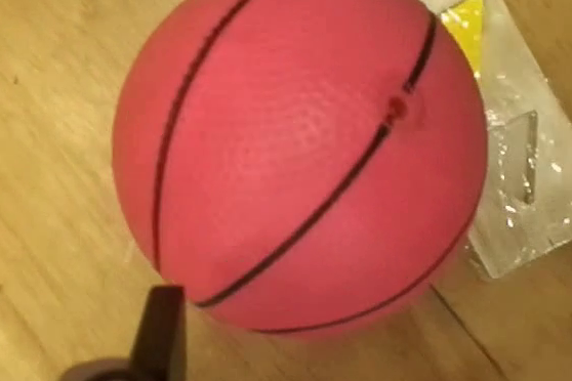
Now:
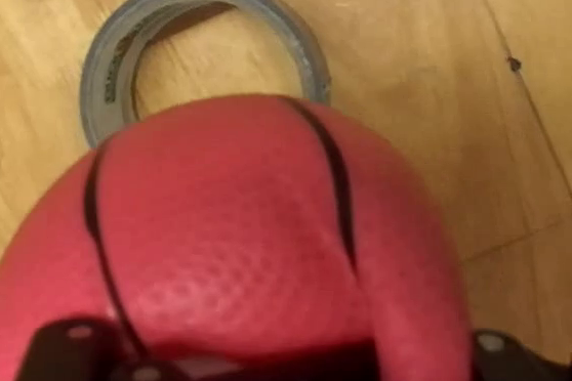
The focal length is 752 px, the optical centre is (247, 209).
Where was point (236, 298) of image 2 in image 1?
moved
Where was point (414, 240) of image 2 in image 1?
moved
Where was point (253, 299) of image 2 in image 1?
moved
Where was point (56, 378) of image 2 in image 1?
on the gripper
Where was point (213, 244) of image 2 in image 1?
moved
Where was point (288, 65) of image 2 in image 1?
out of view
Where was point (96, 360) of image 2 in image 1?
on the gripper
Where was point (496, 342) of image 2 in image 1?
on the gripper
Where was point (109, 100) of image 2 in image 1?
out of view
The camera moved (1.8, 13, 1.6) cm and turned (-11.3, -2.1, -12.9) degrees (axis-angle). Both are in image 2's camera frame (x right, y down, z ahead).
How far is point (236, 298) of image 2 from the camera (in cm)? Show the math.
In image 1: it moved, so can't triangulate
Estimated depth: about 12.4 cm
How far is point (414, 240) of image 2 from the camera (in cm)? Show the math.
In image 1: it moved, so can't triangulate
Estimated depth: about 13.6 cm
